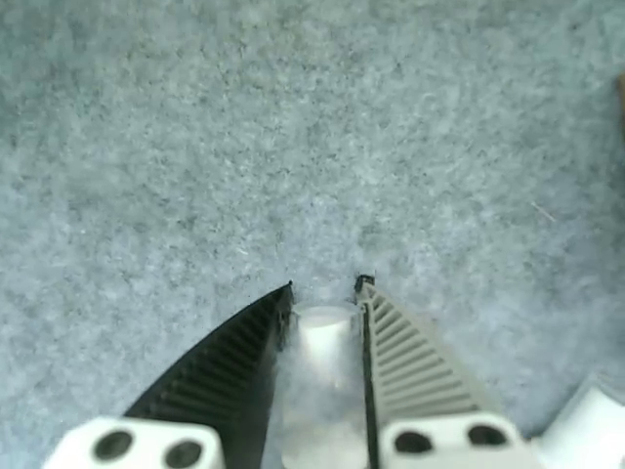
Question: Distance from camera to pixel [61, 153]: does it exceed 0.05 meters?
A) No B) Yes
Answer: B

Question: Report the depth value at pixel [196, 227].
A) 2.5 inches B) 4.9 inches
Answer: B

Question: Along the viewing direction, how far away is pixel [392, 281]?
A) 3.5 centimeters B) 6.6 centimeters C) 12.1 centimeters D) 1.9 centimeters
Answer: C

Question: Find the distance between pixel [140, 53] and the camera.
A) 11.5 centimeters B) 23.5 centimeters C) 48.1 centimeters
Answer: A

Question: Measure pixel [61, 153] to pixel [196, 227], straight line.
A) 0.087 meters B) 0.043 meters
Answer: B

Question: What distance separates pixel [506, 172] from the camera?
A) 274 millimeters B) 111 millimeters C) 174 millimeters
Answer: B

